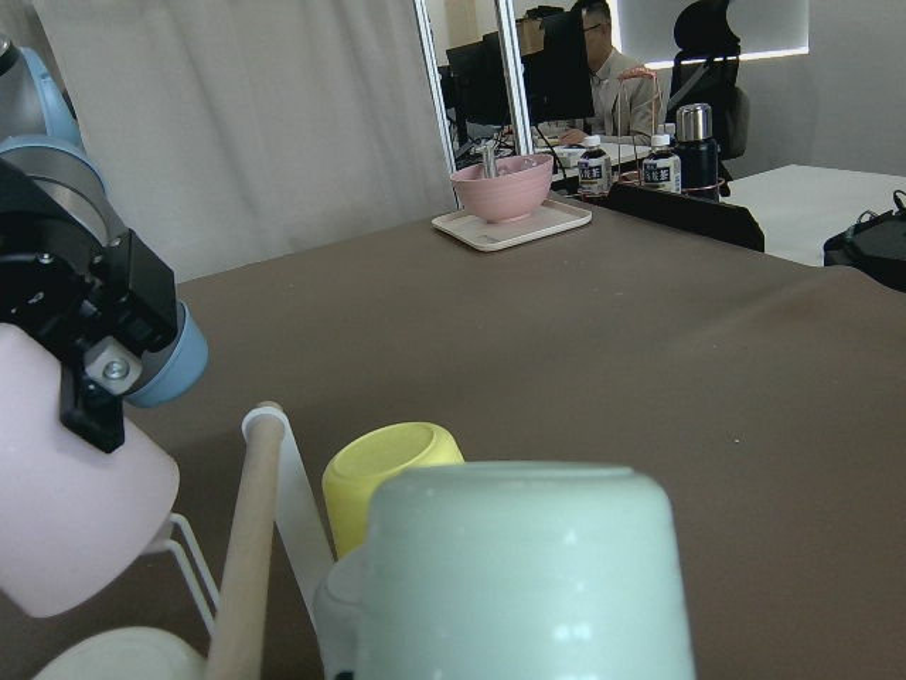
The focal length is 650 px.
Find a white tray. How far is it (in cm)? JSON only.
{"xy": [552, 218], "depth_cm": 118.2}
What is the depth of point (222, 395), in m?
0.762
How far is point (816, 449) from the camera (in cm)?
46.5
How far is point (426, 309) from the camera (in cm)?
89.2
